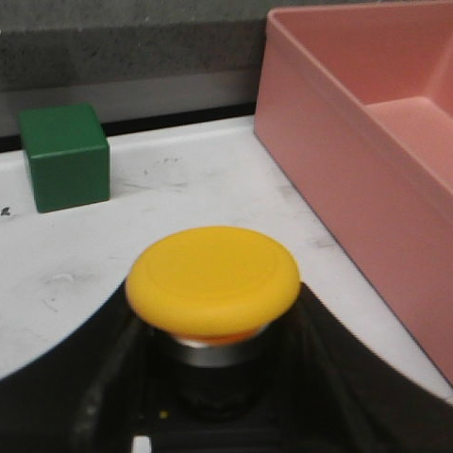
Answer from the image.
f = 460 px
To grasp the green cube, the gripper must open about 0.048 m.
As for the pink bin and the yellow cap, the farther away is the pink bin.
